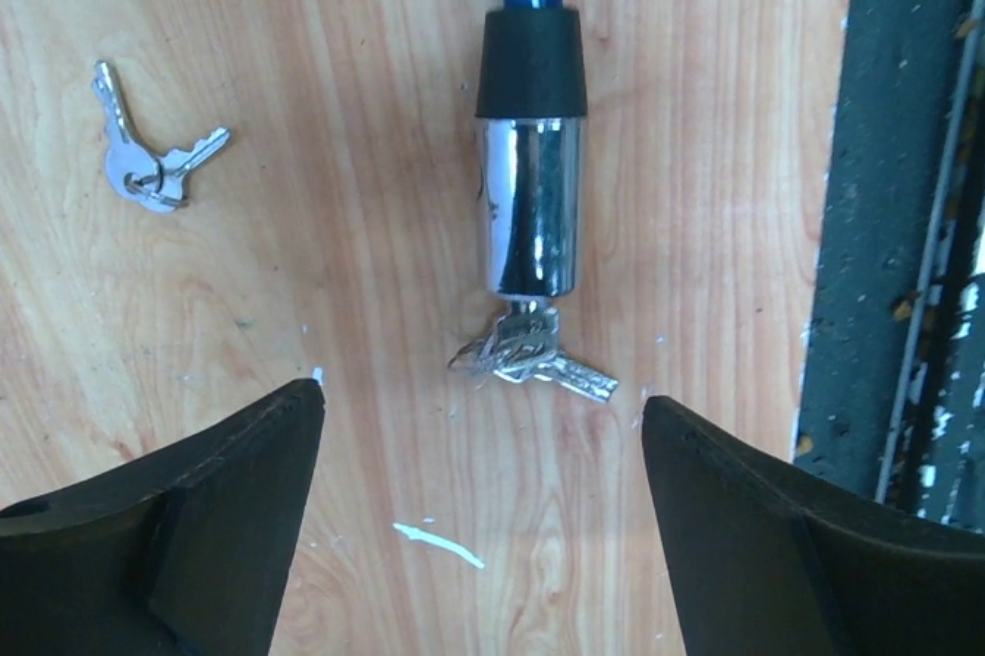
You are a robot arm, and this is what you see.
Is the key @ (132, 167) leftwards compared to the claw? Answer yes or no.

yes

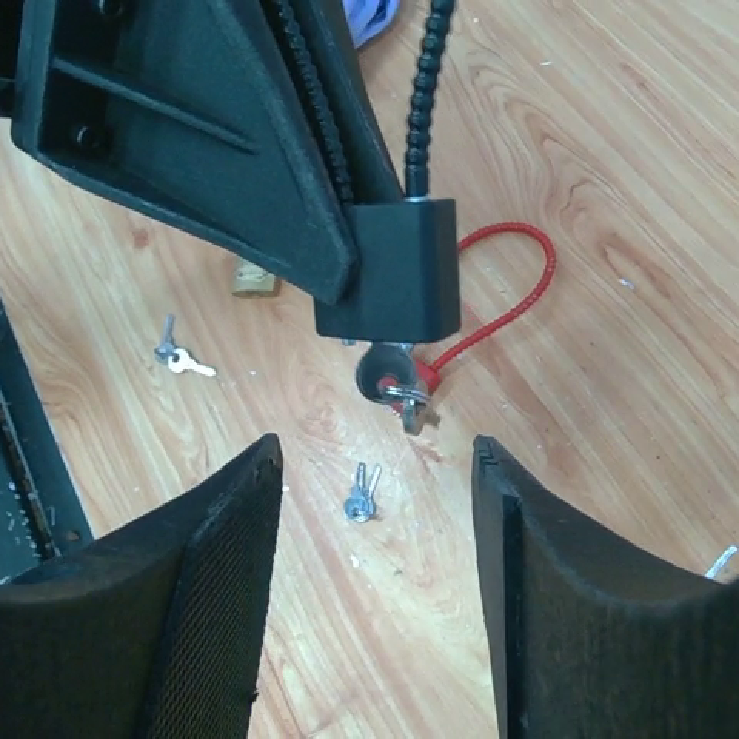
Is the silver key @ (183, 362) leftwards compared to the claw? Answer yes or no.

yes

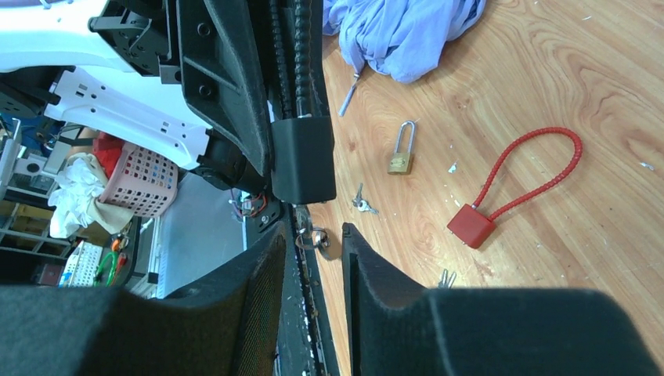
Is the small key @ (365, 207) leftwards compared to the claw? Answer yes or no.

no

